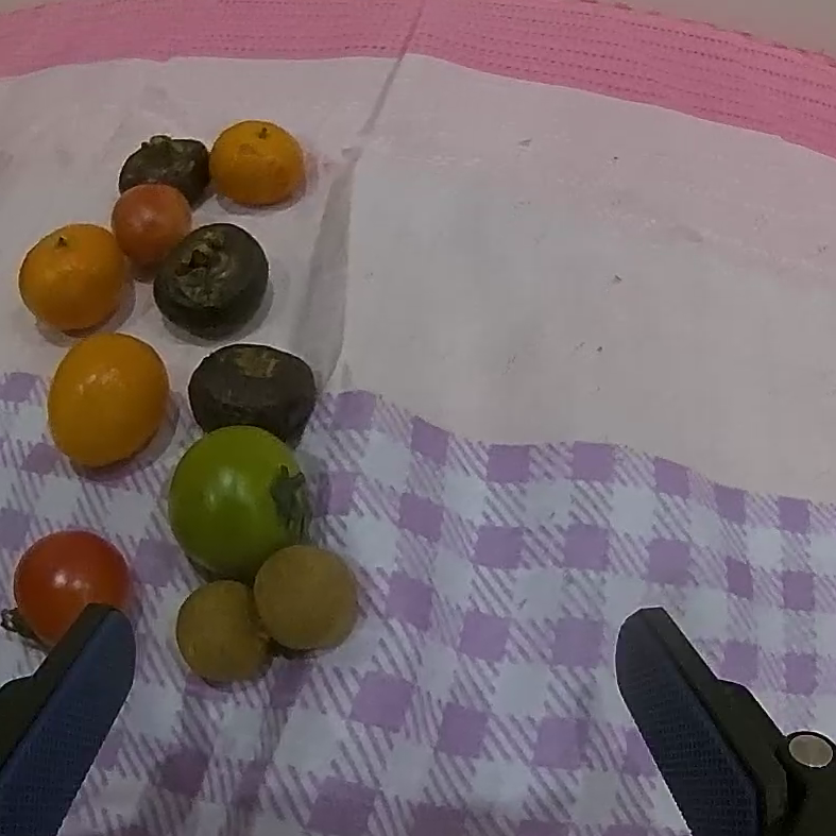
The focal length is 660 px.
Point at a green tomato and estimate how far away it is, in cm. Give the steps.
Location: (235, 500)
Endpoints: (179, 545), (294, 451)
Size in pixels = √((294 − 179)² + (545 − 451)²) = 149 px
Actual size ≈ 3.7 cm
Distance from the camera = focal length × actual size / size in pixels = 660 × 3.7 / 149 = 16.4 cm
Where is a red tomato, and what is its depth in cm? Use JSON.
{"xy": [70, 580], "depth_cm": 14.6}
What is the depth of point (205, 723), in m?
0.15
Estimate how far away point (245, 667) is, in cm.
14.6
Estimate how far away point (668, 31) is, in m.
0.36
